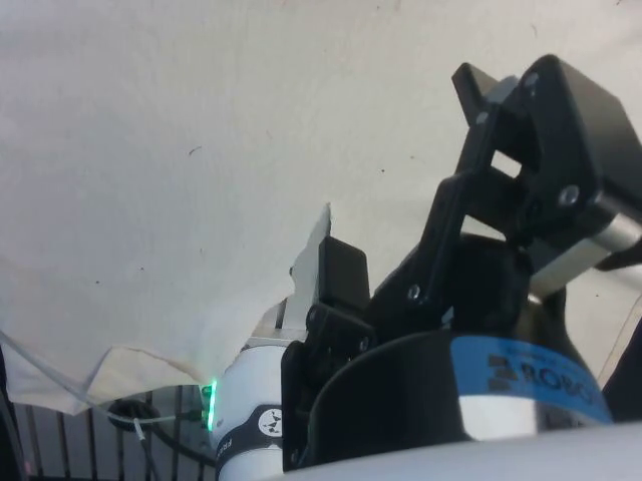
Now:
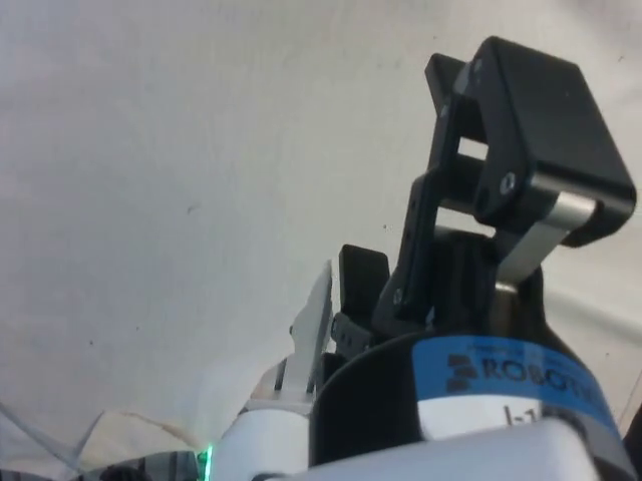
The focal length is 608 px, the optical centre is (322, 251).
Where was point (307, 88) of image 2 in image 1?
[307, 28]
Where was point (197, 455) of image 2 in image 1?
[201, 388]
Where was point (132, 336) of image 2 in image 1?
[137, 275]
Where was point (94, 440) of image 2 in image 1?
[102, 375]
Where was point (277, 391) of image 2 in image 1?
[278, 329]
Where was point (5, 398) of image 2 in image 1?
[15, 334]
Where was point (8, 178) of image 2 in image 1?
[11, 119]
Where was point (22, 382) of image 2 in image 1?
[31, 319]
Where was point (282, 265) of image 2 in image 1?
[282, 207]
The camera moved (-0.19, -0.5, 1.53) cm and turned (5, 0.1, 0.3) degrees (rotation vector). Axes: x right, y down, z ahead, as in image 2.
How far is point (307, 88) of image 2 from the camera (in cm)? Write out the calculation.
Same point in image 1: (307, 28)
Lens distortion: small
Without the rotation = (307, 28) rotated by (-5, -0.1, -0.3) degrees = (305, 87)
Shift in x = 305 − 307 = -2 px, too small to triangulate
Depth by eye ≈ 55.8 cm
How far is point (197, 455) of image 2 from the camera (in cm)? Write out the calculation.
Same point in image 1: (201, 388)
Lens distortion: small
Without the rotation = (201, 388) rotated by (-5, -0.1, -0.3) degrees = (198, 446)
Shift in y = 446 − 455 = -9 px, too small to triangulate
Depth by eye ≈ 79.4 cm
